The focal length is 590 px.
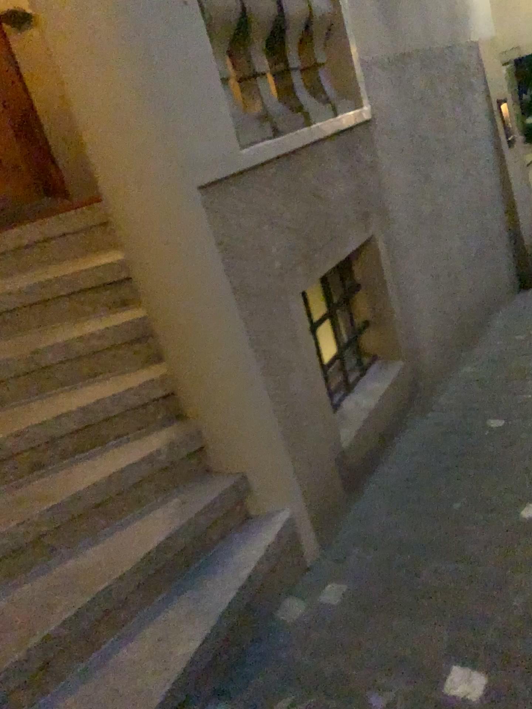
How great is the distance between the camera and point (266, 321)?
2062 millimetres

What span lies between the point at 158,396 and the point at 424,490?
120 cm

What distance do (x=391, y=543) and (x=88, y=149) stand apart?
1658 millimetres

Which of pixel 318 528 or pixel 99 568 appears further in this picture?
pixel 318 528

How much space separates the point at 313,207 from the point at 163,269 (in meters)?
0.90

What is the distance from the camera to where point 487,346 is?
4090 millimetres

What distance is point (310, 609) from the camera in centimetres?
190

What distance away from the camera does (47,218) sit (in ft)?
7.99

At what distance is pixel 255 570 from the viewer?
187 cm

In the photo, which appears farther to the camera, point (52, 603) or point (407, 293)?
point (407, 293)

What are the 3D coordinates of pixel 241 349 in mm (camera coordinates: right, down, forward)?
(-75, 7, 1879)

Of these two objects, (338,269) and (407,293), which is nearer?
(338,269)

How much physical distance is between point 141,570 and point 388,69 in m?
2.83

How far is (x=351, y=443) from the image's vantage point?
8.49 ft

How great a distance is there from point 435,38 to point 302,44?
1.93 metres

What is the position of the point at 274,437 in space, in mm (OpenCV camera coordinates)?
(33, 308, 2008)

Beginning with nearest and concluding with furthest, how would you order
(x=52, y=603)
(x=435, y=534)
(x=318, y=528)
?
1. (x=52, y=603)
2. (x=435, y=534)
3. (x=318, y=528)

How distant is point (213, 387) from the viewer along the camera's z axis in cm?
186

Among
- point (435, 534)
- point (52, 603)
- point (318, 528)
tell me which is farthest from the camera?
point (318, 528)

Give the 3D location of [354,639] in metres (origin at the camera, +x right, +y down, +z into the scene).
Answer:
(0.26, 0.86, 1.73)

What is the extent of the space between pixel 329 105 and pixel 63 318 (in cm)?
151

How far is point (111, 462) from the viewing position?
1.86 metres

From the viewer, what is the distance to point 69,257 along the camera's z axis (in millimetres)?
2369
